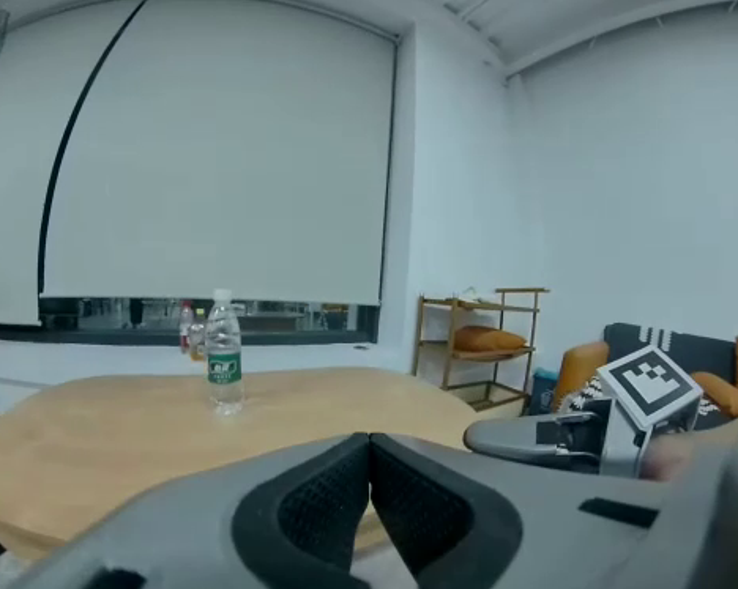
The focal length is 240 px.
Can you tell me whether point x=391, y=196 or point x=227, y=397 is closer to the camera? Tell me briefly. I'd say point x=227, y=397.
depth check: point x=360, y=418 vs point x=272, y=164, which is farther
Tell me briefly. Point x=272, y=164 is more distant.
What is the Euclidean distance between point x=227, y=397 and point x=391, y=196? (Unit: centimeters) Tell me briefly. roughly 127.5 centimeters
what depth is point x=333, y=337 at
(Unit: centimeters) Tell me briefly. The camera is 133.9 centimeters from point x=333, y=337.
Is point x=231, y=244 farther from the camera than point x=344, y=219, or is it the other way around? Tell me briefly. Point x=344, y=219 is the farther one.
